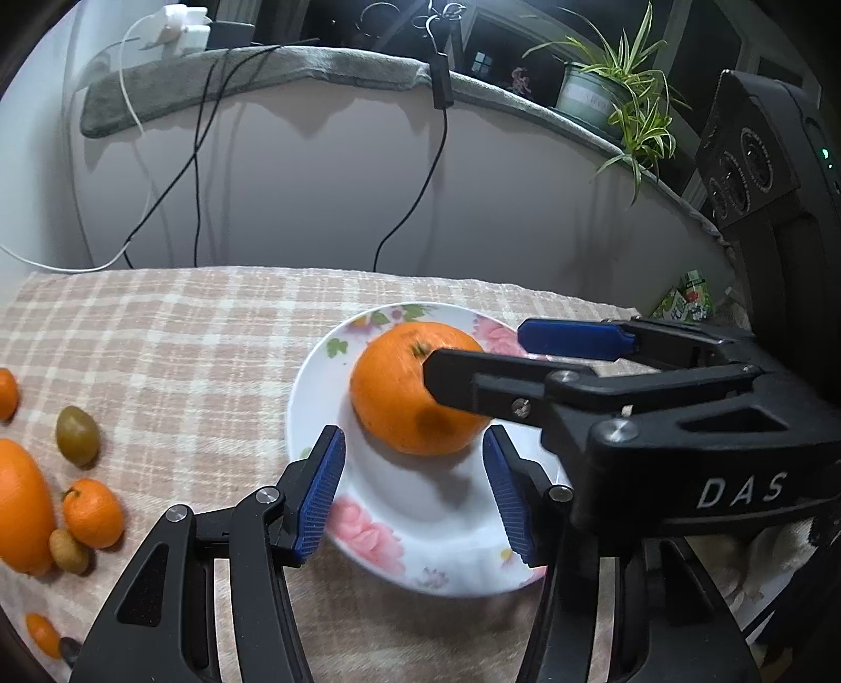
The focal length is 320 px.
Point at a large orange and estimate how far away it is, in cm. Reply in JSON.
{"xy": [392, 402], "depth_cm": 13.5}
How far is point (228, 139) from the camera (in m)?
0.262
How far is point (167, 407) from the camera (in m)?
0.148
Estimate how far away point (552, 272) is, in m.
0.522
